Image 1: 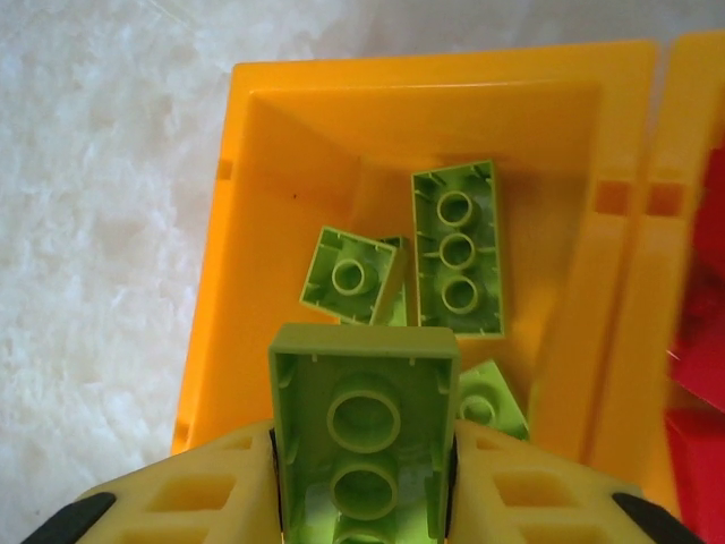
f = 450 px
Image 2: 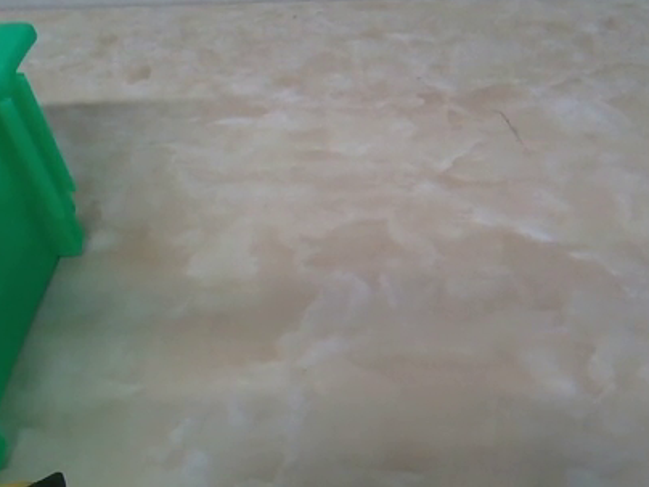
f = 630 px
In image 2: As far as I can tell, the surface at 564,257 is 23.8 centimeters from the camera.
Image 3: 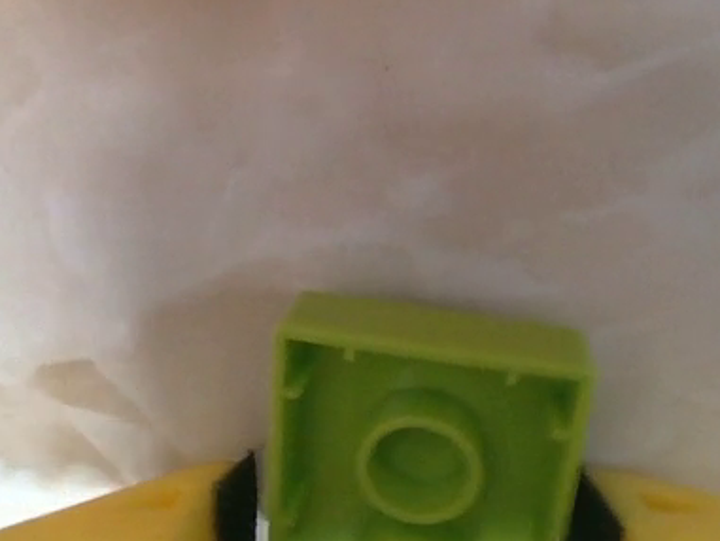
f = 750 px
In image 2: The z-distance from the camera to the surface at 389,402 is 19.9 centimeters.
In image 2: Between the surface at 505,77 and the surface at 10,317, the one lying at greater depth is the surface at 505,77.
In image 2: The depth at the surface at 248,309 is 23.0 centimeters.
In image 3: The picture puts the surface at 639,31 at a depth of 7.1 centimeters.
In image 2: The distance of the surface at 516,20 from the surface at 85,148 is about 25.3 centimeters.
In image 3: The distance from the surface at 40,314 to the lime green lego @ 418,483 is 5.1 centimeters.
